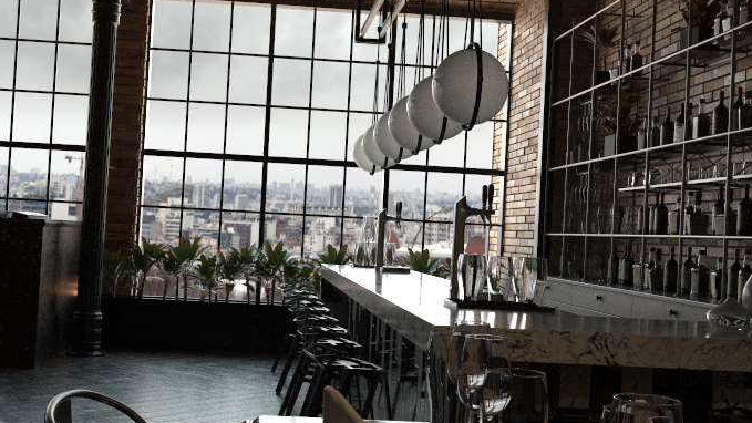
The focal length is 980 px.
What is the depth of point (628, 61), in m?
7.322
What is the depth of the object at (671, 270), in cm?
633.7
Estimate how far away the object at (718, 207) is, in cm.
578.1
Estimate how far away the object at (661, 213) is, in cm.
661.3
